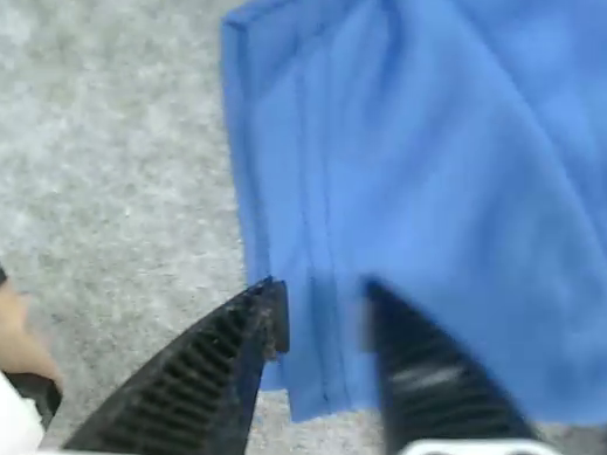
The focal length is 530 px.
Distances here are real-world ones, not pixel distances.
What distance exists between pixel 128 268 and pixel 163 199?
2.5 centimetres

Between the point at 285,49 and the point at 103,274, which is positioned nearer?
the point at 285,49

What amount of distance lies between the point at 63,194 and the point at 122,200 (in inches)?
0.59

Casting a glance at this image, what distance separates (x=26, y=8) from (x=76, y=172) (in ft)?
0.13

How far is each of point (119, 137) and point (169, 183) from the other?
0.053 feet

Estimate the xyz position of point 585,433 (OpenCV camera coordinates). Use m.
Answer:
(0.089, 0.065, 0.167)

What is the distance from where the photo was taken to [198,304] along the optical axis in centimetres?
15.6

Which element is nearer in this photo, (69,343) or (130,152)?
(130,152)

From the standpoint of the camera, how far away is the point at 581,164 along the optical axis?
0.12m

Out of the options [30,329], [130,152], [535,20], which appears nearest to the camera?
[535,20]

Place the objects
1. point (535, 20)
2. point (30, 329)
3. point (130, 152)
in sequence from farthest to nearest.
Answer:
point (30, 329), point (130, 152), point (535, 20)

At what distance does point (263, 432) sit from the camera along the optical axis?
18.0cm

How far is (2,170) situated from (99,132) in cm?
2.8

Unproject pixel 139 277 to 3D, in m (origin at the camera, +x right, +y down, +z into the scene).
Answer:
(-0.046, 0.014, 0.152)

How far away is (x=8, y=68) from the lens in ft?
0.41

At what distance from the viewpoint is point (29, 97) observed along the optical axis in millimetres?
128

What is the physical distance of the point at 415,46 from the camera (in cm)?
11.5

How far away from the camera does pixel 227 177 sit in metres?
0.14

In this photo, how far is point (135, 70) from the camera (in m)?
0.12

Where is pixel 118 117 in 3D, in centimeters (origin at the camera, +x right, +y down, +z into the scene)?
(-4.5, -2.7, 13.0)

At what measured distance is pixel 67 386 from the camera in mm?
171

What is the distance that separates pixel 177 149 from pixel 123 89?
0.72 inches

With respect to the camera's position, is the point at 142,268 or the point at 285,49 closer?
the point at 285,49
